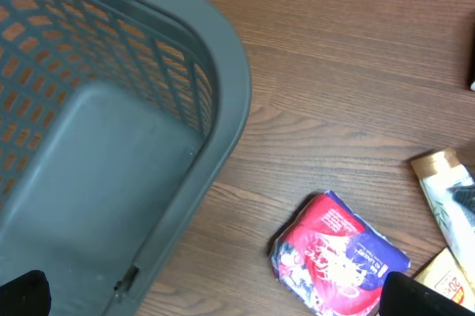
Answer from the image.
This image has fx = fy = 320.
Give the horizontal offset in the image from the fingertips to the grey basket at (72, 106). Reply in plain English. Best guess: 199 millimeters to the left.
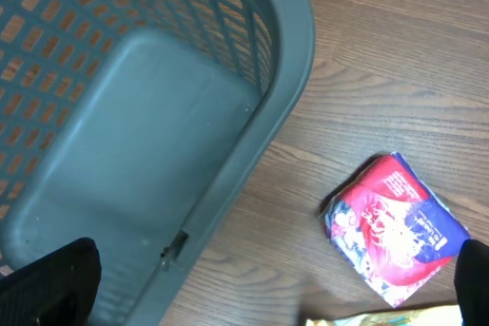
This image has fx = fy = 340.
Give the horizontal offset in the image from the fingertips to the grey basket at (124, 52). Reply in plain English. Best guess: 197 millimeters to the left.
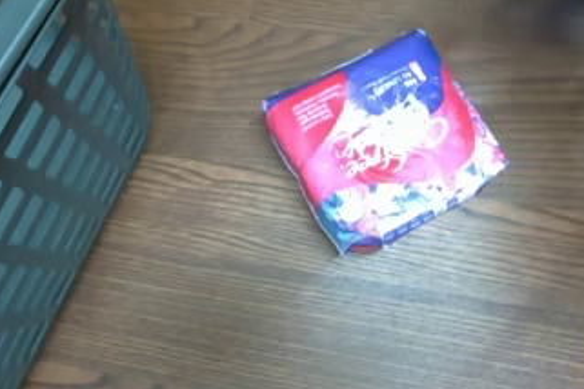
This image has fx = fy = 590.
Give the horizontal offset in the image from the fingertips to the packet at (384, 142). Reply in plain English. Best guess: 70 millimeters to the right.
